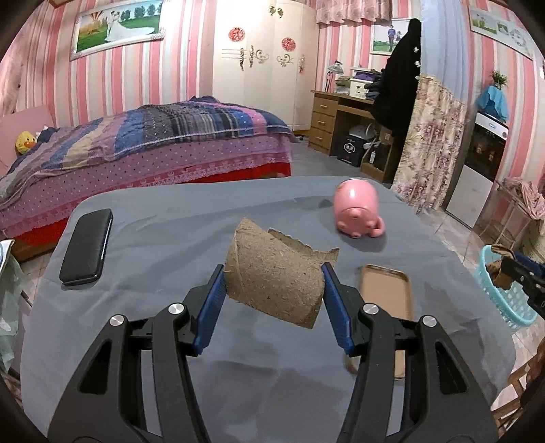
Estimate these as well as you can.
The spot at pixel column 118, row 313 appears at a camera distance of 16.9 centimetres.
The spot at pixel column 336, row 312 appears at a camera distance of 8.0 centimetres.
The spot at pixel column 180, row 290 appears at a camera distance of 21.2 centimetres.
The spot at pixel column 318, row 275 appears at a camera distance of 11.0 centimetres.
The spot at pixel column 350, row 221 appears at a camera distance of 29.4 centimetres.
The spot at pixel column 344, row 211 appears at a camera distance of 29.4 centimetres.
